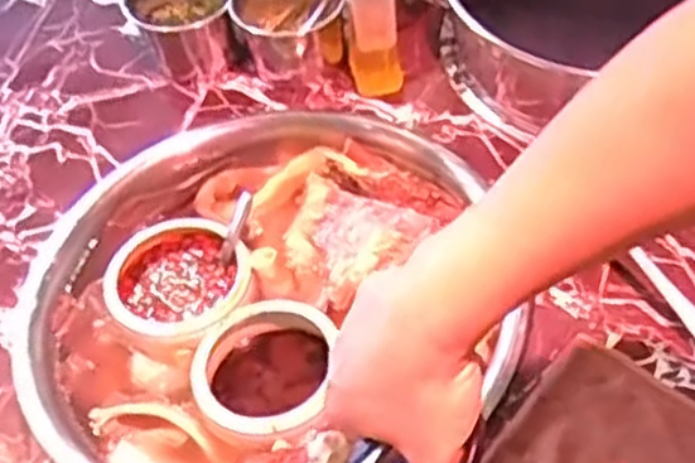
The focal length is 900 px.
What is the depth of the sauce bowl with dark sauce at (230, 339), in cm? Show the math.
Opposite edges: (259, 301), (259, 448)
Real span: about 12.3 cm
Apparent span = 448 - 301 = 147 px
Depth = focal length * real span / apparent span = 900 * 12.3 / 147 = 75.3 cm
